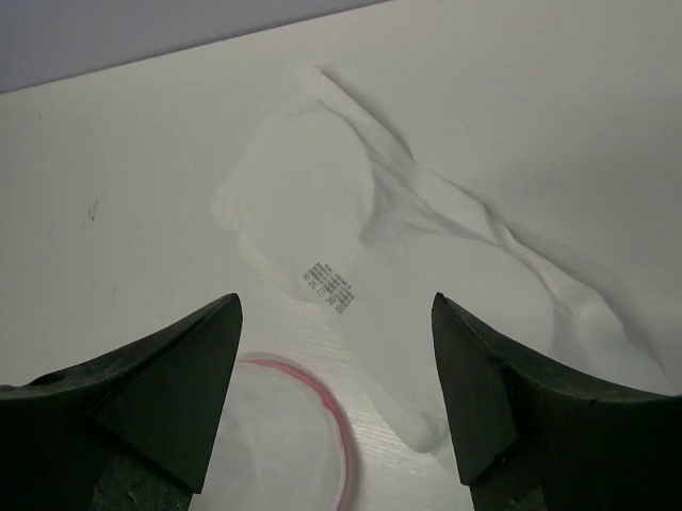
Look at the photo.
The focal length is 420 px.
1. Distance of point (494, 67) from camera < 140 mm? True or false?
False.
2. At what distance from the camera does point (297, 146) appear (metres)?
0.363 m.
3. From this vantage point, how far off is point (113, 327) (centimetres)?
44.5 cm.
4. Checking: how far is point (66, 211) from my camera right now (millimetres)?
498 mm.
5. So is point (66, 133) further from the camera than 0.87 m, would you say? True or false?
False.
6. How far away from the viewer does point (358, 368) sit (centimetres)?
32.2 cm.
